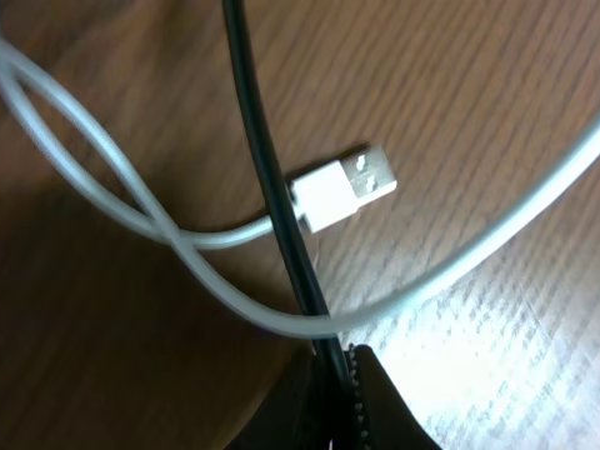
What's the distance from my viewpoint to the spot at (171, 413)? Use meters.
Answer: 0.105 m
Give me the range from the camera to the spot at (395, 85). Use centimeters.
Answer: 10.9 cm
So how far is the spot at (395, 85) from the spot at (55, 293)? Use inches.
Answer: 3.9 in
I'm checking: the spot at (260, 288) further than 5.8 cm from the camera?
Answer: Yes
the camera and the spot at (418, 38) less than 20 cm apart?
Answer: Yes
